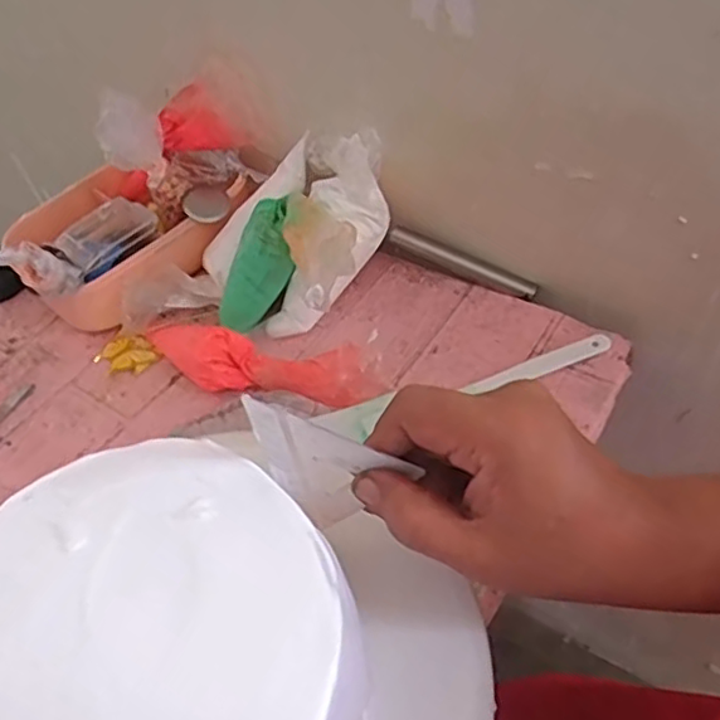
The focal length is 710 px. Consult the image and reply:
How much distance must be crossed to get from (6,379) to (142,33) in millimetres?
319

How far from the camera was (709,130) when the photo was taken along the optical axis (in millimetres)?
404

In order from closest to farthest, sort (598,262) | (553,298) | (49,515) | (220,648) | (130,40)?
(220,648) → (49,515) → (598,262) → (553,298) → (130,40)

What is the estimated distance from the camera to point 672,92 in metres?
0.40

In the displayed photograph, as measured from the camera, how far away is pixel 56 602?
0.24 m

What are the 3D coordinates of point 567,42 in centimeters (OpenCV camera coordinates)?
(12.1, -18.5, 41.5)

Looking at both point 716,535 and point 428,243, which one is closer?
point 716,535

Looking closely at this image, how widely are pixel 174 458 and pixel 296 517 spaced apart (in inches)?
2.26

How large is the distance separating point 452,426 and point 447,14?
0.31 m

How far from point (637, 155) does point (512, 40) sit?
0.340 feet

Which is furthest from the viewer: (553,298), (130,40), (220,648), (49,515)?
(130,40)

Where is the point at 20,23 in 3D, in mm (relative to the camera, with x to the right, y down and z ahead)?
(-335, -332, 701)

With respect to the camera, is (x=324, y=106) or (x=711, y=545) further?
(x=324, y=106)

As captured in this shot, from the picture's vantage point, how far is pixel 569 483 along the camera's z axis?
25.0 centimetres

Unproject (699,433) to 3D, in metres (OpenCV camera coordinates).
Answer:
(0.279, 0.060, 0.584)

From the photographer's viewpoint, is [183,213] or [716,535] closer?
[716,535]

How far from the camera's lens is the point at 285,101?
22.79 inches

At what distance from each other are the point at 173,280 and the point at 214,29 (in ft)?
0.66

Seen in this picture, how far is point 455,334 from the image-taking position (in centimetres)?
54.7

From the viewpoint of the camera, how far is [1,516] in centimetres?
27.2

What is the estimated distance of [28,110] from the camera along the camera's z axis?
842mm

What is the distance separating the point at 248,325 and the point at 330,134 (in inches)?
6.57

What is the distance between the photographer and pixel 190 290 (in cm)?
59.4
